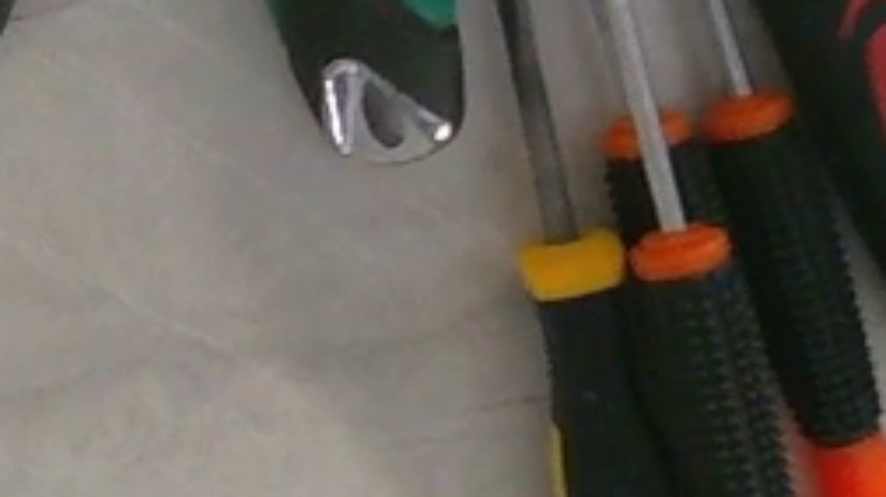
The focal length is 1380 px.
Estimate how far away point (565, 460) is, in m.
0.167
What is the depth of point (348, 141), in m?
0.161
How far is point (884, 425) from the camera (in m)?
0.187
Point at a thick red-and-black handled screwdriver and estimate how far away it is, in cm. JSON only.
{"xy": [779, 211], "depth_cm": 16.8}
